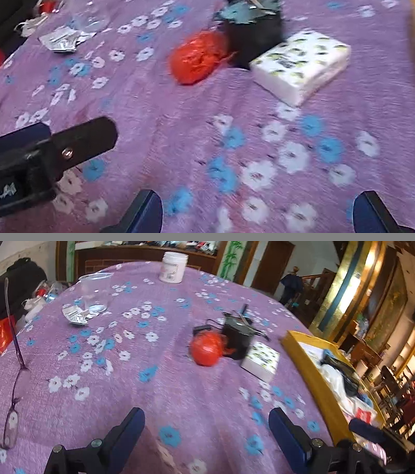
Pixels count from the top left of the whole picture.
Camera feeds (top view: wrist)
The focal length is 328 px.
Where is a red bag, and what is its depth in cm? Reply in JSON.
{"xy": [198, 60], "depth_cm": 29.6}
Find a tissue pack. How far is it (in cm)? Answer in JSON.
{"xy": [301, 64], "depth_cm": 26.6}
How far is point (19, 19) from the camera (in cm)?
111.1
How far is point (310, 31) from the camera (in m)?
0.30
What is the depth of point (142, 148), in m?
0.26
